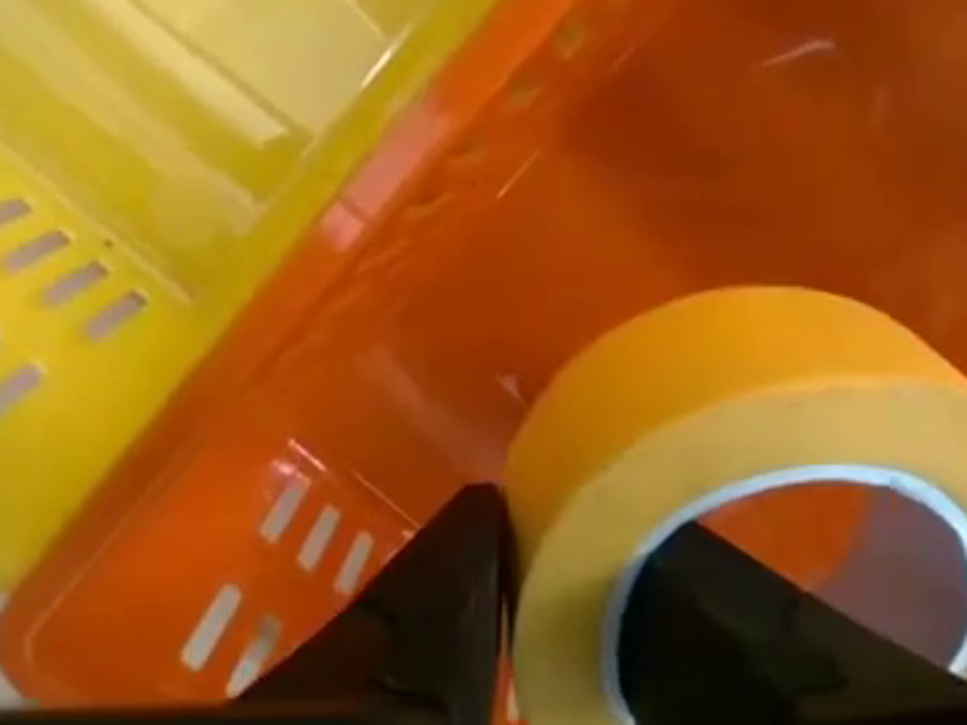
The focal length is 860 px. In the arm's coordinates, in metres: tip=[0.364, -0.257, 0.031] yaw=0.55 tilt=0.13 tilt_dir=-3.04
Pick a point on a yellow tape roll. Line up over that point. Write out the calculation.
Yellow tape roll: pixel (800, 529)
Where the gripper would land: (566, 516)
Error right in the image ≈ 0.038 m
Error up in the image ≈ -0.016 m
Image right, in the arm's axes = (cos(yaw), sin(yaw)) = (cos(0.55), sin(0.55)) = (0.853, 0.523)
Image up, in the arm's axes = (-sin(yaw), cos(yaw)) = (-0.523, 0.853)
Move = error right × image right + error up × image up = 0.038 × (0.853, 0.523) + (-0.016) × (-0.523, 0.853) = (0.041, 0.006) m
New position = tip + move = (0.364, -0.257) + (0.041, 0.006) = (0.405, -0.251) m
Distance to move = √(0.041² + 0.006²) = 0.041 m
Lined up before the move (within 0.02 m)? 0.041 ≥ 0.02, so no
